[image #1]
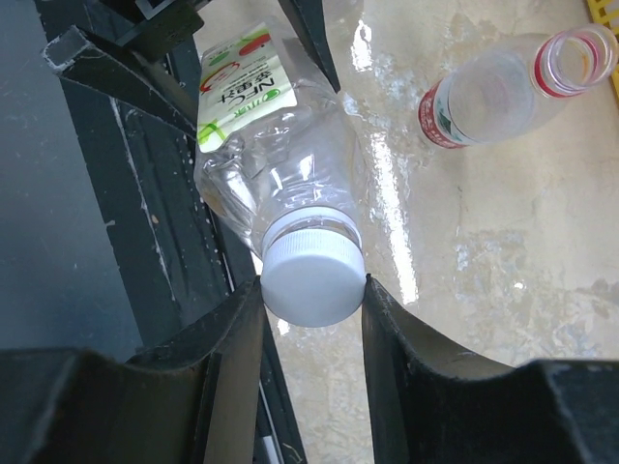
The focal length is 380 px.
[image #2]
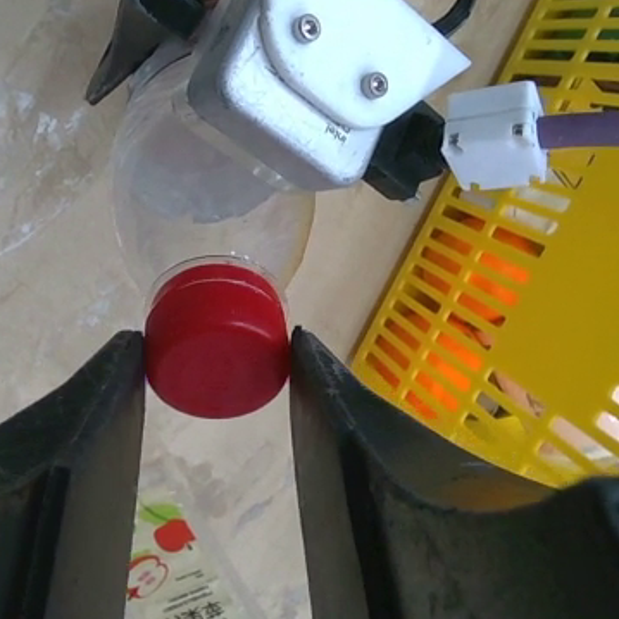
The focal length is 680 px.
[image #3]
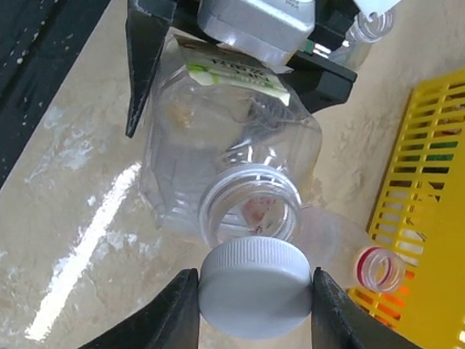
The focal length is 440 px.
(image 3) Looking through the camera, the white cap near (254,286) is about fourteen centimetres away.
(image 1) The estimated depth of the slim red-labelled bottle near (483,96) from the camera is twenty-three centimetres.
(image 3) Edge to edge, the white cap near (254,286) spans four centimetres.
